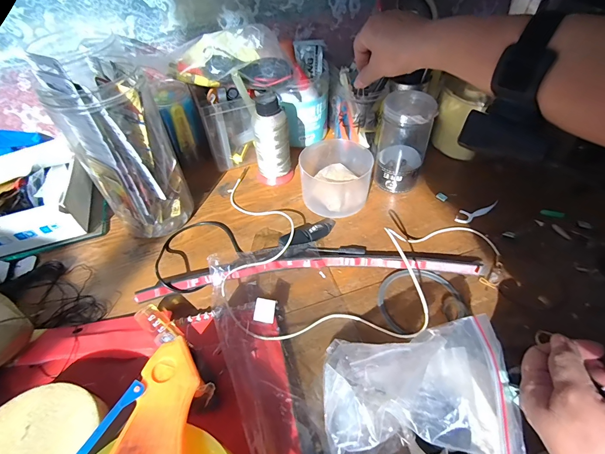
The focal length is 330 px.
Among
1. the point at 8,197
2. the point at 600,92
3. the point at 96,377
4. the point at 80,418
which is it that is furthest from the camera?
the point at 8,197

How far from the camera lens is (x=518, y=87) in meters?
0.25

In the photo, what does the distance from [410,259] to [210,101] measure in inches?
12.91

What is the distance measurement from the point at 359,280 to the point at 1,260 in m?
0.44

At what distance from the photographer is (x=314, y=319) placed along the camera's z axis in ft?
1.12

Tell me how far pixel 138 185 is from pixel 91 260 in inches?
4.97

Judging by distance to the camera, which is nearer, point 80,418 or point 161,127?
point 80,418

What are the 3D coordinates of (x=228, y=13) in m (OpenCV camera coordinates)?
(-0.107, -0.308, 0.469)

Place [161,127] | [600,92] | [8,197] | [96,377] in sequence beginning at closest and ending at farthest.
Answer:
[600,92]
[96,377]
[161,127]
[8,197]

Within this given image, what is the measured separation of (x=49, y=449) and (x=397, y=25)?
46.8 cm

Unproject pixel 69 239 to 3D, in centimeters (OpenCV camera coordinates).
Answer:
(-30.6, 1.6, 42.7)

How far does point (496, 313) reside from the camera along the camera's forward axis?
0.34 metres

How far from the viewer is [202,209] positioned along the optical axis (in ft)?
1.53

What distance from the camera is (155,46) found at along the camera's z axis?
0.46 m

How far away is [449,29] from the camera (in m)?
0.29

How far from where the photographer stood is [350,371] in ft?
0.85

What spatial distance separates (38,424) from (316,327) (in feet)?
0.77

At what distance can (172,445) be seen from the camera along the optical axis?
0.21 meters

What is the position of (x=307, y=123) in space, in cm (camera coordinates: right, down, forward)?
(0.9, -16.4, 51.7)

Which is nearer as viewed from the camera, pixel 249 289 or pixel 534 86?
pixel 534 86

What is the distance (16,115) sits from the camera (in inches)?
17.72

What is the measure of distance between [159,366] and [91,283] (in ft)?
0.69

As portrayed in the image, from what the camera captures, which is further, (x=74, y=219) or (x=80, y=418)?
(x=74, y=219)
